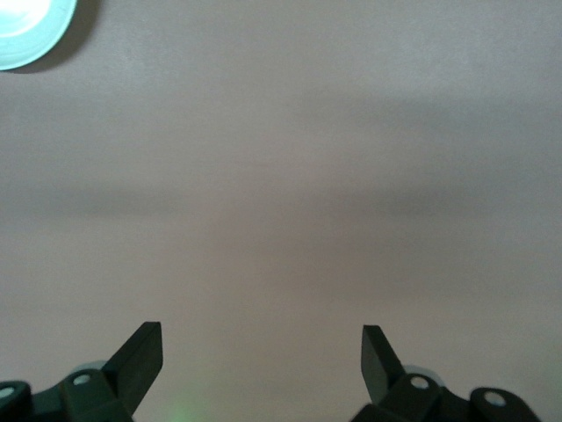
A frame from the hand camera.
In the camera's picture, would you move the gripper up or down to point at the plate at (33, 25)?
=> Up.
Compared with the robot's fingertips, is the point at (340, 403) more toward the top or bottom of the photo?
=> Bottom.
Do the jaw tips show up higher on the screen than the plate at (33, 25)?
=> No.
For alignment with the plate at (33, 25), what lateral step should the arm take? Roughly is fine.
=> Left by 22 centimetres.
